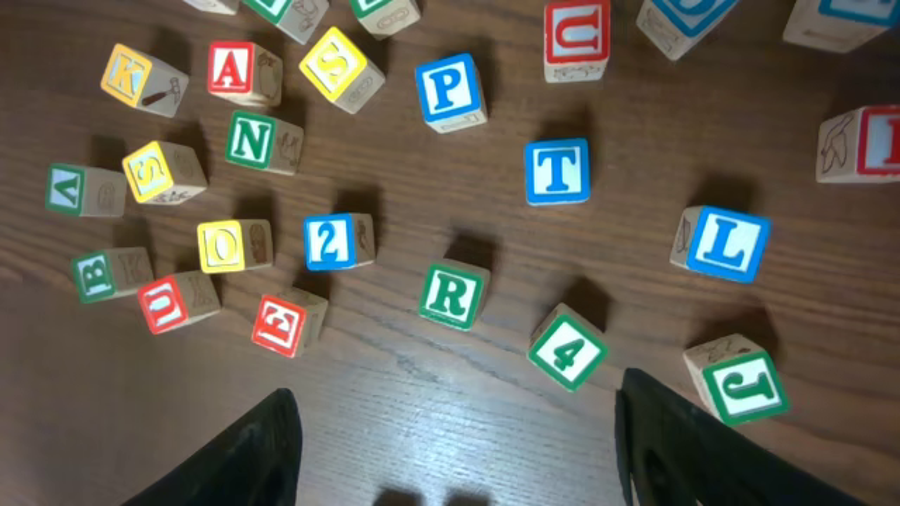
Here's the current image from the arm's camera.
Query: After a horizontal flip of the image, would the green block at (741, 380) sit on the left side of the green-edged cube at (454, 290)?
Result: yes
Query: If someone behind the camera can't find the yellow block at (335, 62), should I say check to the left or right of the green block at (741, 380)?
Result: left
